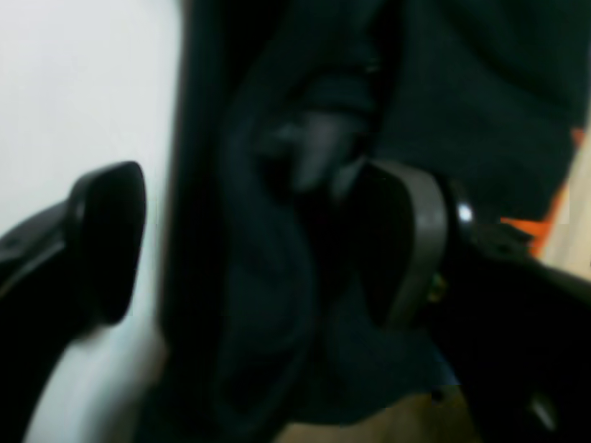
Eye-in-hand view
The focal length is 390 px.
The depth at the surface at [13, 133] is 10.2 centimetres.
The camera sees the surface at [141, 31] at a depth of 11.9 centimetres.
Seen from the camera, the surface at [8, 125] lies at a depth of 10.0 centimetres.
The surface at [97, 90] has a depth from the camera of 11.4 centimetres.
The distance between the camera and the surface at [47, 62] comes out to 10.4 centimetres.
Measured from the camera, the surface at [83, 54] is 11.0 centimetres away.
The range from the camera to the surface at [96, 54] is 11.2 centimetres.
